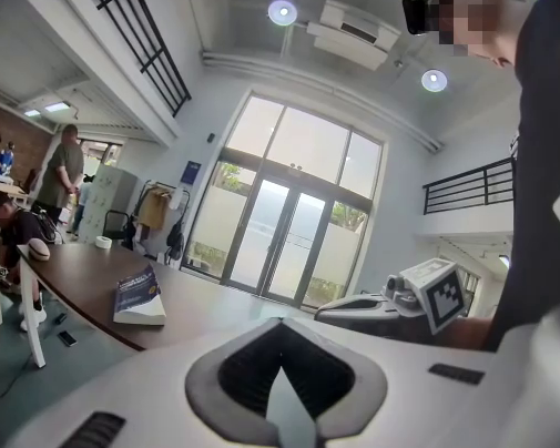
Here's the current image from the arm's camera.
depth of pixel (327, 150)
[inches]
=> Close to 144.9 inches.
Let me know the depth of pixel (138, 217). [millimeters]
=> Pixel (138, 217) sits about 2423 millimeters away.
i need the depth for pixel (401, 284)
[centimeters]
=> Pixel (401, 284) sits about 20.4 centimeters away.
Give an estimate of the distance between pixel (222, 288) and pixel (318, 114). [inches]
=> Best guess: 171.4 inches.
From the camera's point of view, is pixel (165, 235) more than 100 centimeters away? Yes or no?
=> Yes.
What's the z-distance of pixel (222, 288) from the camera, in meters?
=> About 1.075 meters.
